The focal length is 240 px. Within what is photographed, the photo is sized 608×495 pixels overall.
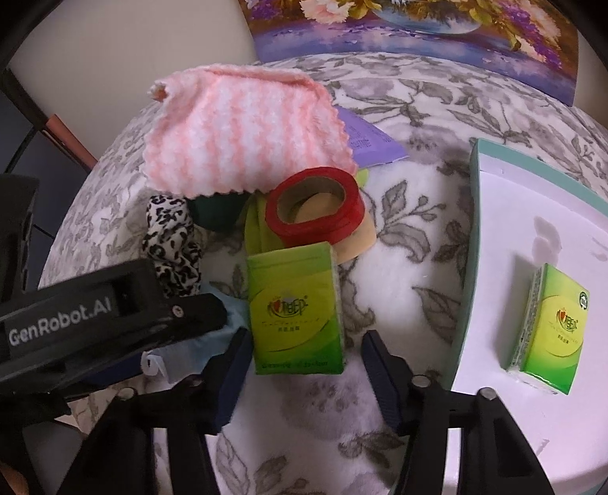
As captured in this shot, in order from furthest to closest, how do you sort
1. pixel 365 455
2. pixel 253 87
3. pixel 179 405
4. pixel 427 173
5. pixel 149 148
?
1. pixel 427 173
2. pixel 253 87
3. pixel 149 148
4. pixel 365 455
5. pixel 179 405

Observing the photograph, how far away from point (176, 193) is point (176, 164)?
0.02m

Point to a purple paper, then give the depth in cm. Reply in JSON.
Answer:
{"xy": [371, 142], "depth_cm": 16.1}

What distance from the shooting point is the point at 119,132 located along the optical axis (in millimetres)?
720

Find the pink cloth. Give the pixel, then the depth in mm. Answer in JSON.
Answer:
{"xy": [241, 130], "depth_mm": 144}

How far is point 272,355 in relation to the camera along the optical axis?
0.348ft

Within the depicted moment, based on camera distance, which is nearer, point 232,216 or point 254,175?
point 254,175

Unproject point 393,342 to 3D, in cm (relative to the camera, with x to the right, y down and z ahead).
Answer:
(4.9, 5.1, 11.9)

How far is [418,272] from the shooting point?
5.19 inches

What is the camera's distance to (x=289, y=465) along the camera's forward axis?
0.319 feet

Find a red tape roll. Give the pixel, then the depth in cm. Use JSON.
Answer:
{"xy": [316, 209], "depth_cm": 14.9}

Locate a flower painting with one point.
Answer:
[418,23]

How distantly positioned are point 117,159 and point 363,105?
519 millimetres

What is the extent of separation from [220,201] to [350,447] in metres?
0.18

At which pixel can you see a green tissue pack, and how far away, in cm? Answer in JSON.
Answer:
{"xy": [296, 307], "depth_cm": 11.1}

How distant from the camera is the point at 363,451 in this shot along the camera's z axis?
0.09 m

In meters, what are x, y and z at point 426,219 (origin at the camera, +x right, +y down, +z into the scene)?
(0.081, -0.020, 0.145)

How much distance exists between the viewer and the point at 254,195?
0.17m

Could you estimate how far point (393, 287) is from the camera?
133 millimetres

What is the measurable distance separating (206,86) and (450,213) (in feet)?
0.61

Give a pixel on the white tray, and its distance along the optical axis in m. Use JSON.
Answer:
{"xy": [474, 237], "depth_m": 0.112}

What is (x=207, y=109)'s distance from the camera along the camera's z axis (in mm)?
133

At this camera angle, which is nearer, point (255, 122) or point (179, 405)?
point (179, 405)
